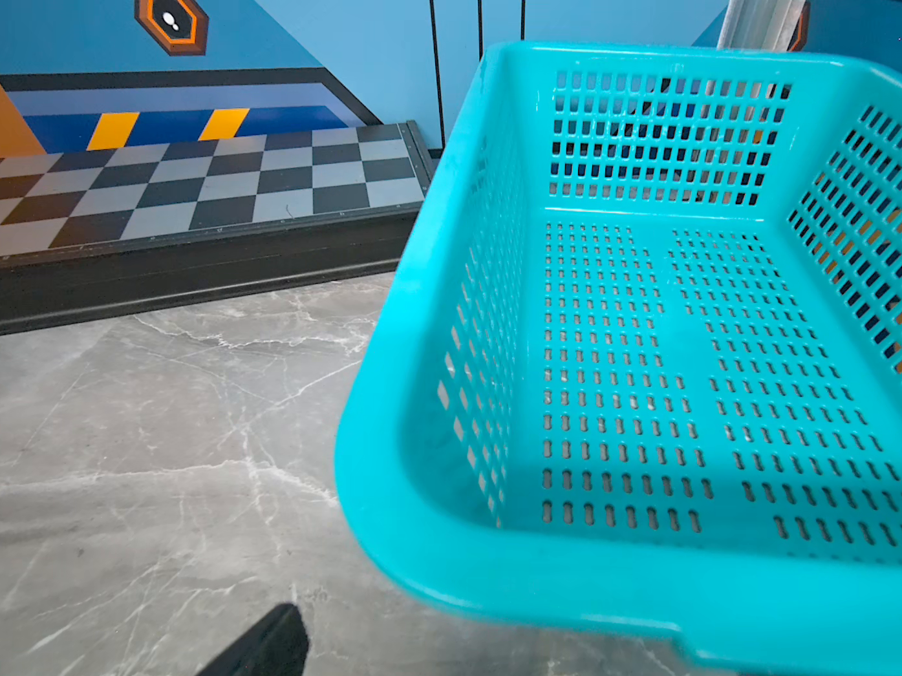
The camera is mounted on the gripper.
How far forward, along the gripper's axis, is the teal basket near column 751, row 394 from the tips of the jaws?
The teal basket near column 751, row 394 is 13.9 cm ahead.
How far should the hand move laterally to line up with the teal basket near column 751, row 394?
For the teal basket near column 751, row 394: 12.1 cm right.
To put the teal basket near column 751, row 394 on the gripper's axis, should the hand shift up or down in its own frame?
You'd move down.
